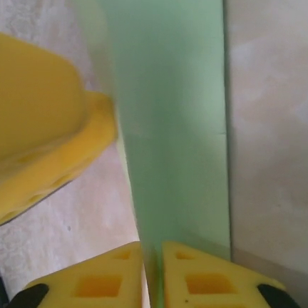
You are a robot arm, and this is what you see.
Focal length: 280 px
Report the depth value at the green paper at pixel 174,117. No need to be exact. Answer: 4 inches
